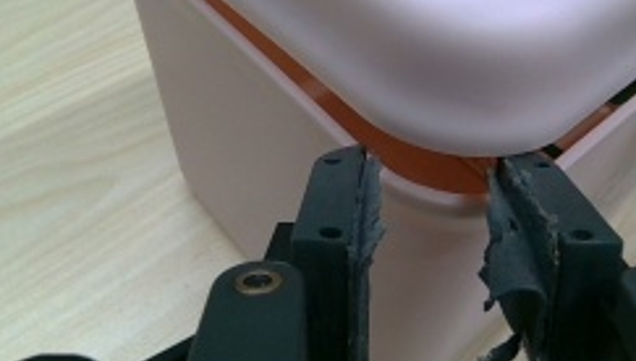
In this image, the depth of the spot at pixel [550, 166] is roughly 0.089 m.
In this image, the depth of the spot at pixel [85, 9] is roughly 0.352 m.
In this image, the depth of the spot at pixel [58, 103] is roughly 0.301 m.
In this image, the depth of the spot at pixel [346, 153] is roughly 0.100 m.
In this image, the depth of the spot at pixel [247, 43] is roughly 0.124 m.
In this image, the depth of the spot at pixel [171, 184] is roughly 0.269 m.
